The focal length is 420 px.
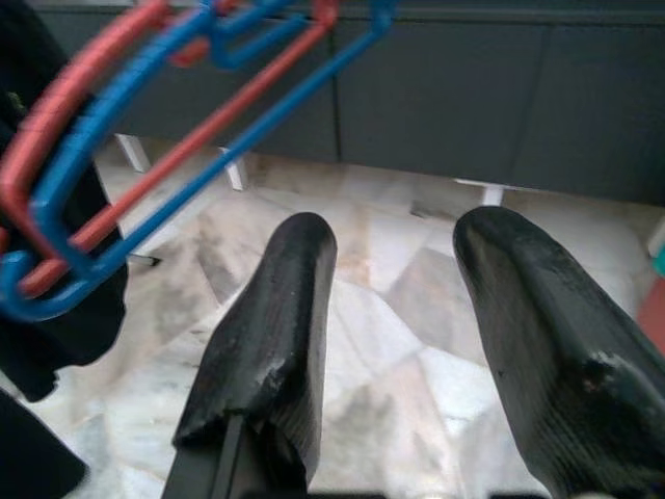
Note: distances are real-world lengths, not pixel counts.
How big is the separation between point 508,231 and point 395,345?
78.2 centimetres

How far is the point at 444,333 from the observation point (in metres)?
0.838

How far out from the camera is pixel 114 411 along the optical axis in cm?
78.8

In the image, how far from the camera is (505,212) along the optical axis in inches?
3.58

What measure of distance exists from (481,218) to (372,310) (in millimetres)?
815

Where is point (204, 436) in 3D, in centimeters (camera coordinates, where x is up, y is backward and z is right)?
(-3.2, -6.9, -2.2)

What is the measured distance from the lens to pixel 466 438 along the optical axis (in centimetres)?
69.8

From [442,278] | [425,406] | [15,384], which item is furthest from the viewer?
[442,278]

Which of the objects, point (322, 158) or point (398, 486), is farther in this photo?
point (322, 158)

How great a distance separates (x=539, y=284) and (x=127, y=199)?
0.240 m

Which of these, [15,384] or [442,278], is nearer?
[15,384]

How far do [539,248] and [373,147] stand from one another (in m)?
0.836

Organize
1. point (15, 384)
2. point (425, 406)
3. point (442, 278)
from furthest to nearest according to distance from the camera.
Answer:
point (442, 278) > point (425, 406) > point (15, 384)

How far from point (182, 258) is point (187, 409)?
103.7 cm

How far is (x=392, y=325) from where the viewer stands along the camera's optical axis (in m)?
0.860

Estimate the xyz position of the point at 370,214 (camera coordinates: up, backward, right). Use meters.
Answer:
(0.073, -1.091, 0.094)

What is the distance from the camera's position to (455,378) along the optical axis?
0.772 metres

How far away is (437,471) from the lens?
0.667 m

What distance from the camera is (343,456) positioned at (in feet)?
2.282

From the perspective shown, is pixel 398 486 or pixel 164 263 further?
pixel 164 263

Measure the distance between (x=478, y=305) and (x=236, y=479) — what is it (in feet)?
0.191

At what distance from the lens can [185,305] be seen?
946mm

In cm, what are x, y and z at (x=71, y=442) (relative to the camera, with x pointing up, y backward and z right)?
(-36.3, -75.4, -47.9)
